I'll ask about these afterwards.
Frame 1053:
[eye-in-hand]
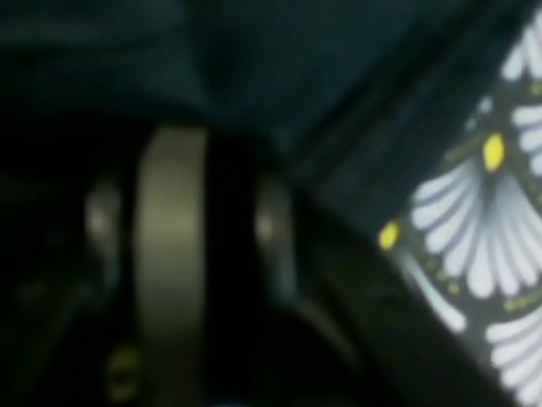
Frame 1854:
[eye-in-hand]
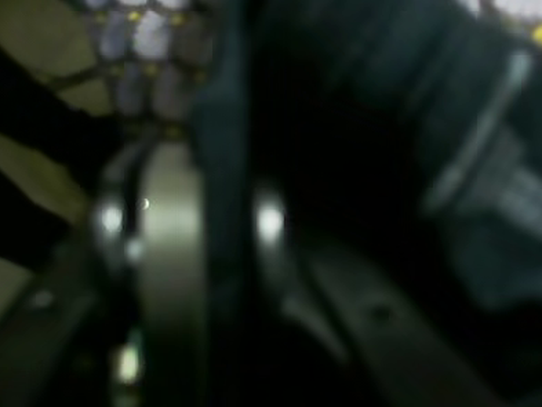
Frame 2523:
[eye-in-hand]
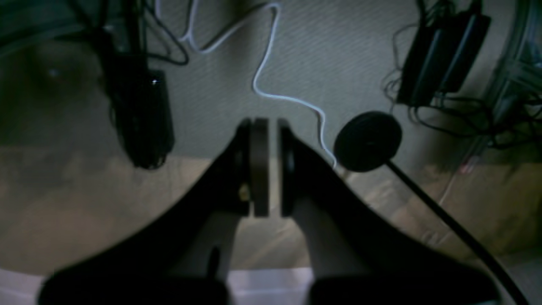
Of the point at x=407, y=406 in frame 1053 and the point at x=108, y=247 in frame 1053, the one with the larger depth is the point at x=108, y=247 in frame 1053.
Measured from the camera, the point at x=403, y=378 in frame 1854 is seventy-four millimetres away.
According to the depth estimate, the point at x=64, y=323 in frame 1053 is seventy-seven millimetres from the camera.
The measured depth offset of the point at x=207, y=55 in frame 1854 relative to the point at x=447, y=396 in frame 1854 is two hundred fifty-three millimetres.
